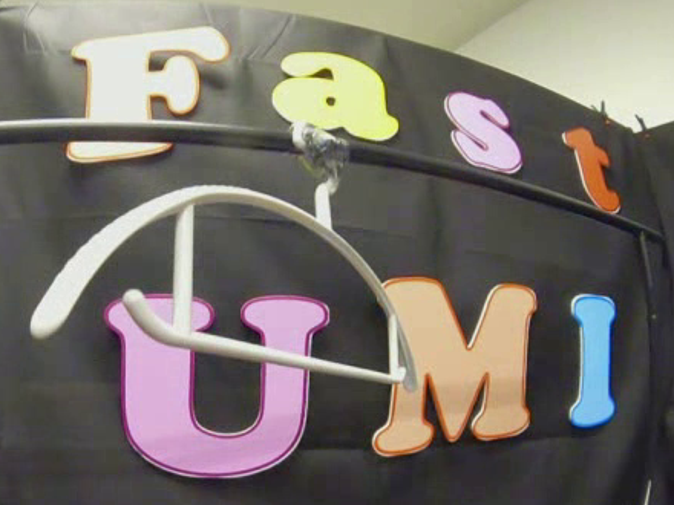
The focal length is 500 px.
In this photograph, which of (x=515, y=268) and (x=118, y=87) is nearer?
(x=118, y=87)

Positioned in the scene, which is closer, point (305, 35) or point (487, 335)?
point (487, 335)

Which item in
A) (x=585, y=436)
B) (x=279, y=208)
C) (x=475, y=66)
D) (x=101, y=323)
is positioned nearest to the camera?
(x=279, y=208)

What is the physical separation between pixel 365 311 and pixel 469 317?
184 millimetres

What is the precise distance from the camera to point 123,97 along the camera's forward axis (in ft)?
2.384

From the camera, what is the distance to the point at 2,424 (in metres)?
0.489

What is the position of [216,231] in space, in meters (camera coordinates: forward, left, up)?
(0.687, 0.168, 0.036)

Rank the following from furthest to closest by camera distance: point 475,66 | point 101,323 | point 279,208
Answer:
point 475,66 > point 101,323 > point 279,208

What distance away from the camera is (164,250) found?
0.657m

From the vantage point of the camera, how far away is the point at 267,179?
750 millimetres

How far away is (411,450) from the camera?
67.7 centimetres

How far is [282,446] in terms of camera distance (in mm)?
614

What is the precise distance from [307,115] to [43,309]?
775 millimetres

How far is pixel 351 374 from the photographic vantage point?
0.307 m

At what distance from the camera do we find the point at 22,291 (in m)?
0.570

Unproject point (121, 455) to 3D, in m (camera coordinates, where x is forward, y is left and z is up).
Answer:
(0.538, 0.274, -0.297)

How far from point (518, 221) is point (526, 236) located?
1.35 inches

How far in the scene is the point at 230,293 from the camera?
0.666 m

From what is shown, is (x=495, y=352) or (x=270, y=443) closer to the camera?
(x=270, y=443)

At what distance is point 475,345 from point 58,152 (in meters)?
0.731

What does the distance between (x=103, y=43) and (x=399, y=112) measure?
1.811ft

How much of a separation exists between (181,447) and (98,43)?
79.8cm

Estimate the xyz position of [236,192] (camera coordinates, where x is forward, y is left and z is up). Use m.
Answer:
(0.217, 0.043, 0.032)
